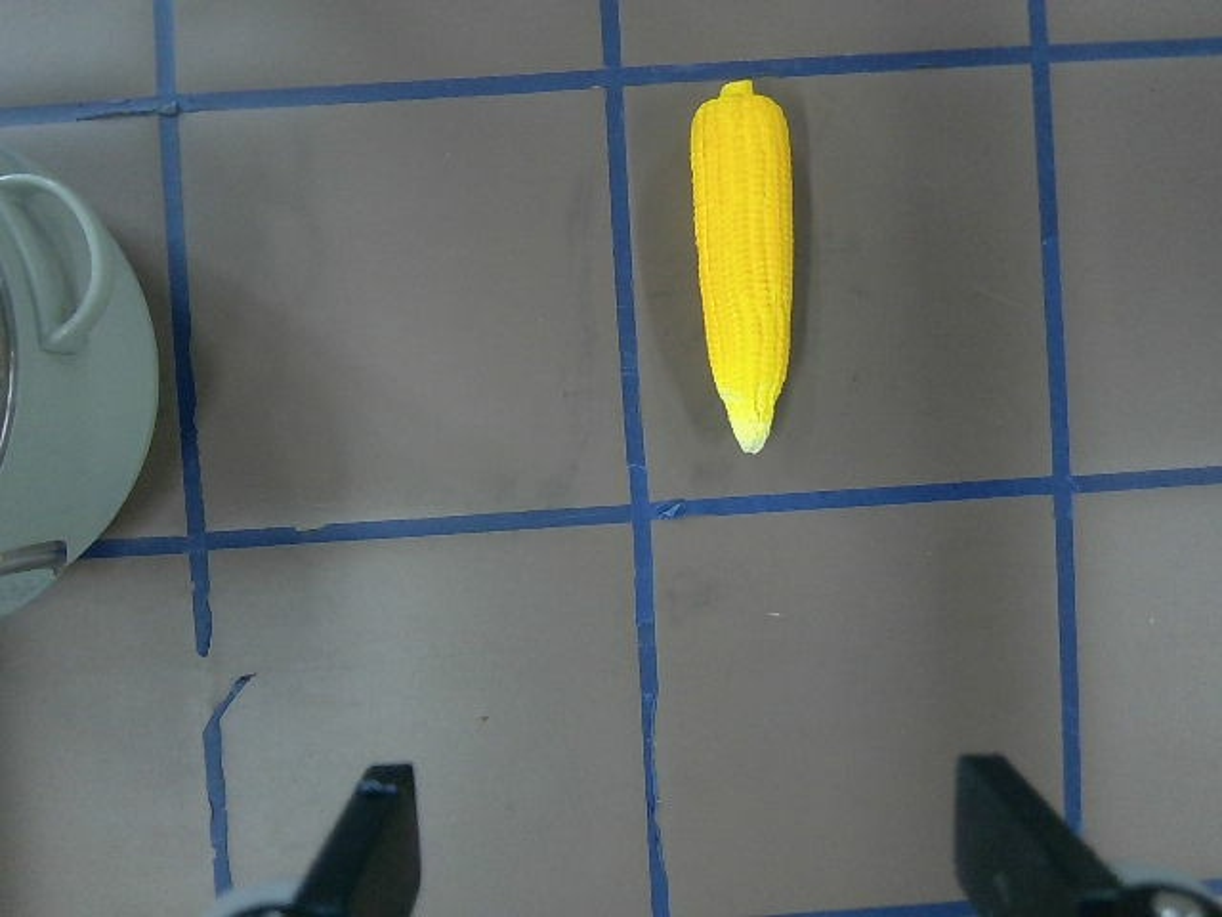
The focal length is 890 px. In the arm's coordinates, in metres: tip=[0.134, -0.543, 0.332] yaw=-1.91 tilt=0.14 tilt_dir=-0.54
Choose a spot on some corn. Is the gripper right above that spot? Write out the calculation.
Corn: at (739, 132)
Going straight down, the gripper lands at: (627, 583)
Offset right in the picture: about 0.059 m
Offset up in the picture: about 0.229 m
Picture right, in the arm's axes = (cos(yaw), sin(yaw)) = (cos(-1.91), sin(-1.91)) = (-0.333, -0.943)
Picture up, in the arm's axes = (-sin(yaw), cos(yaw)) = (0.943, -0.333)
Move = offset right * picture right + offset up * picture up = 0.059 * (-0.333, -0.943) + 0.229 * (0.943, -0.333) = (0.196, -0.132) m
Target = tip + move = (0.134, -0.543) + (0.196, -0.132) = (0.330, -0.675) m
Length of the move = sqrt(0.196^2 + (-0.132)^2) = 0.236 m
Lined up (within 0.02 m)? 0.236 >= 0.02, so no
